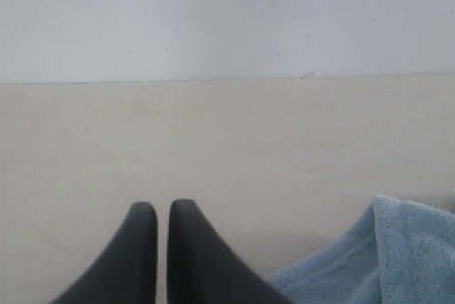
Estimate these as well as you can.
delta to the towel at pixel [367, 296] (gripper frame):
right by 6 in, down by 7 in, forward by 8 in
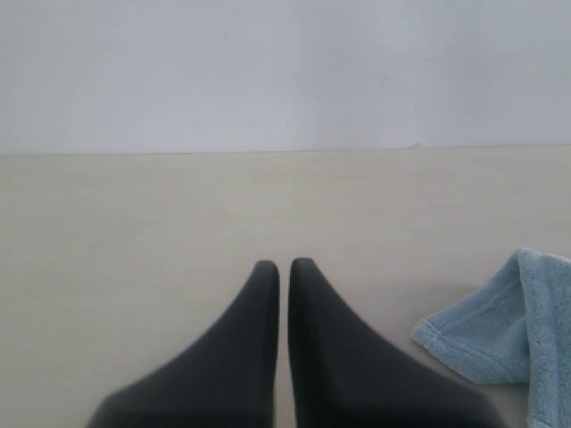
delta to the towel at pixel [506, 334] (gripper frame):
right by 7 in, down by 7 in, forward by 8 in
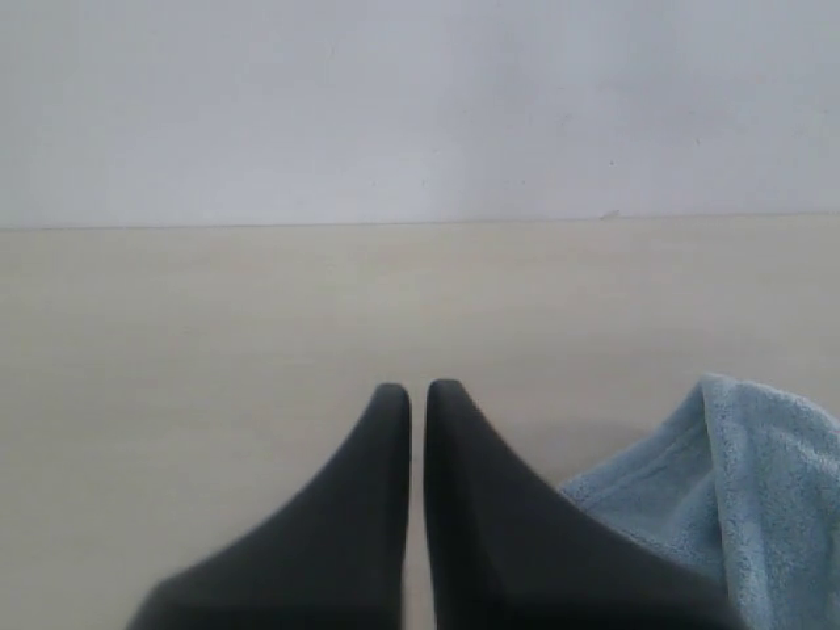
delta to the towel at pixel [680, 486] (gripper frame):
right by 6 in, down by 7 in, forward by 8 in
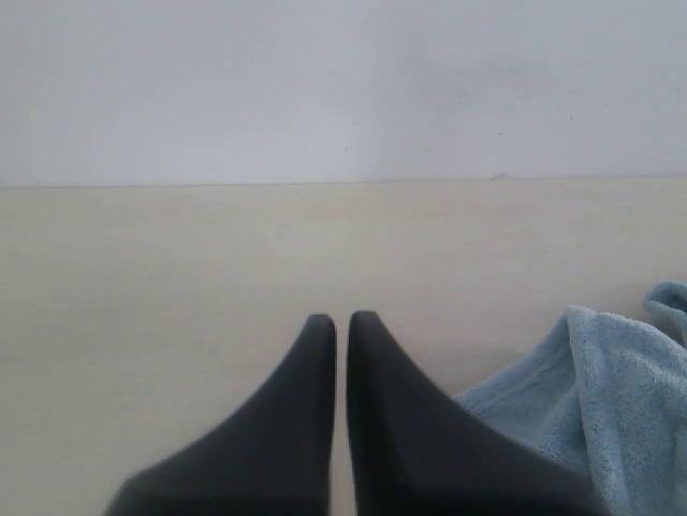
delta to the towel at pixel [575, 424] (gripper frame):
right by 6 in, down by 7 in, forward by 7 in
